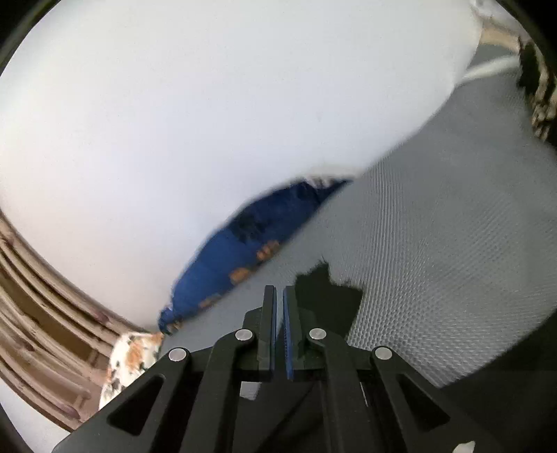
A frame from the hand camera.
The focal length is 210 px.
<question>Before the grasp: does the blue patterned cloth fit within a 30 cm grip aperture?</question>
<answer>Yep</answer>
